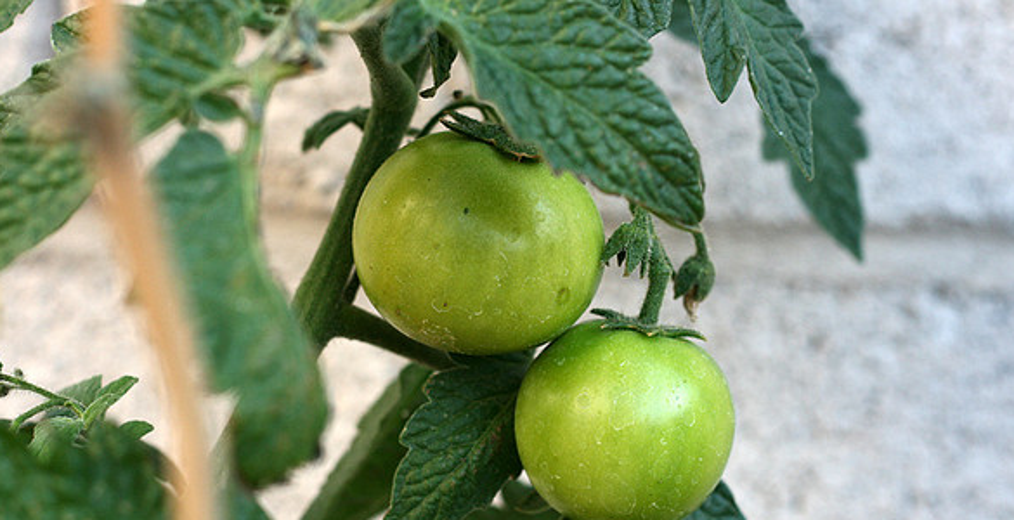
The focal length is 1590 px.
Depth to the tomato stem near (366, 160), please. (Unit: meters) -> I'd estimate 0.420 m.
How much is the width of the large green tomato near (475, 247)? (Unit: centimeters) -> About 6.1 cm, judging by the image.
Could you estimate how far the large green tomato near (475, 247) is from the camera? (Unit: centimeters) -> I'd estimate 37.4 cm.
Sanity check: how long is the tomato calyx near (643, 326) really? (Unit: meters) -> 0.031 m end to end.
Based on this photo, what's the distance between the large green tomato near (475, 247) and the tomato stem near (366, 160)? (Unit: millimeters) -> About 59 mm.
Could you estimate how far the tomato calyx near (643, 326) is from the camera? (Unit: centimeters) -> I'd estimate 42.1 cm.
